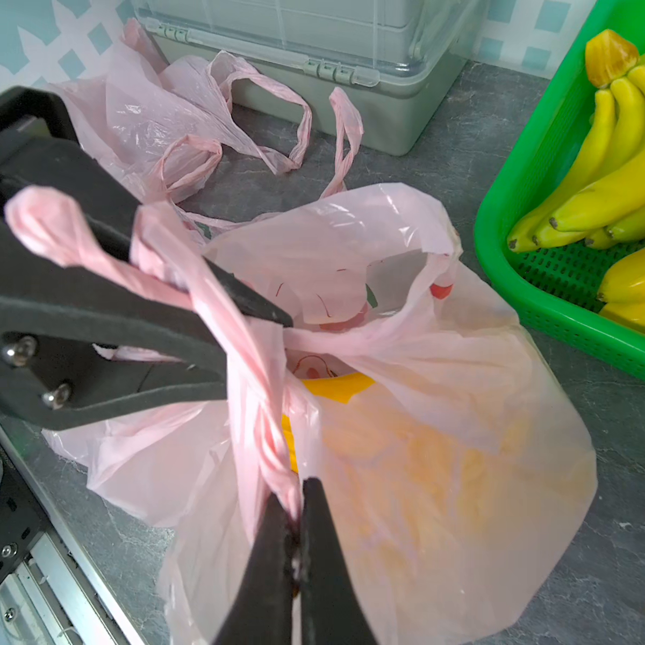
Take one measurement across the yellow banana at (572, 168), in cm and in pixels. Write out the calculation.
True size ≈ 15.9 cm
Edge pixels: (522, 252), (614, 102)
Size in the image = √((614 − 522)² + (252 − 102)²) = 176 px
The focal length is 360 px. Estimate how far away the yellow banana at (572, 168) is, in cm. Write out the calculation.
Distance from the camera = focal length × true size ÷ size in the image = 360 × 15.9 ÷ 176 = 32.5 cm
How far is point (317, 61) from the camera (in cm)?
37.8
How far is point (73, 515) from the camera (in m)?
0.36
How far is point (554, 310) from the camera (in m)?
0.25
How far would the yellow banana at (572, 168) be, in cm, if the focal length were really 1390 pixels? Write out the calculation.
Distance from the camera = focal length × true size ÷ size in the image = 1390 × 15.9 ÷ 176 = 125.6 cm
